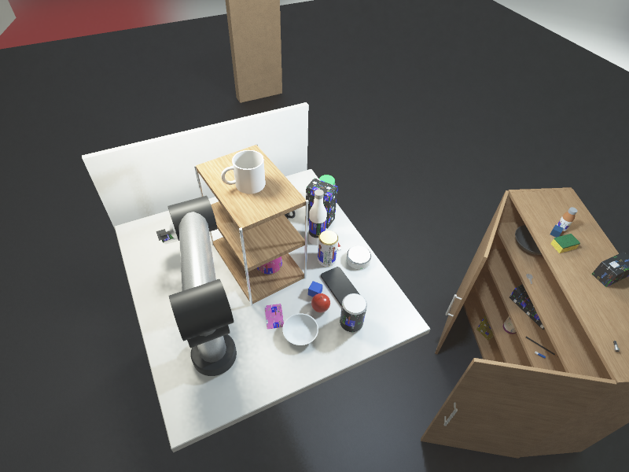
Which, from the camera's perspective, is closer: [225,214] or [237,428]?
[225,214]

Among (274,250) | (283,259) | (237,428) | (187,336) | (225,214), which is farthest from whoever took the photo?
(237,428)

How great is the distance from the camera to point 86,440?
1992mm

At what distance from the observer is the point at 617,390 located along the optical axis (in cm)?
144.0

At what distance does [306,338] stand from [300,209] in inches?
22.03

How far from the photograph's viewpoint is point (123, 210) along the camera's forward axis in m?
1.654

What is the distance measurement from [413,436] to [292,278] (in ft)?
3.726

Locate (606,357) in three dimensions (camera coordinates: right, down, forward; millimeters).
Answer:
(969, 403, 1442)

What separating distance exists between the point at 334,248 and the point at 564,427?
1.186m

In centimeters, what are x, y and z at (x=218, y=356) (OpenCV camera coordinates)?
(-26.8, 33.9, 121.9)

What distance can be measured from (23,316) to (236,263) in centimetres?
166.8

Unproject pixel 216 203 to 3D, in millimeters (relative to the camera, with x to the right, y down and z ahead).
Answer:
(-323, -108, 1435)

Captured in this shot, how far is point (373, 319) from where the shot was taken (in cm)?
137.4

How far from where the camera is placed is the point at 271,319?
1.362 meters

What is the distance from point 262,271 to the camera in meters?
1.452

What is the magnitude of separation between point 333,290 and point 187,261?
23.26 inches

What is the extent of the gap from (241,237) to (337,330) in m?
0.436

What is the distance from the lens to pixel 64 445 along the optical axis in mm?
1976

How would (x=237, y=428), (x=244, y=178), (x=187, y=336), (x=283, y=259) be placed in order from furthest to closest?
(x=237, y=428) > (x=283, y=259) > (x=244, y=178) > (x=187, y=336)

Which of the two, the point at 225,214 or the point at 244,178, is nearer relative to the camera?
the point at 244,178

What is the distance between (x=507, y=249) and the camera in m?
2.021

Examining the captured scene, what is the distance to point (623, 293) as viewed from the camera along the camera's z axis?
63.68 inches
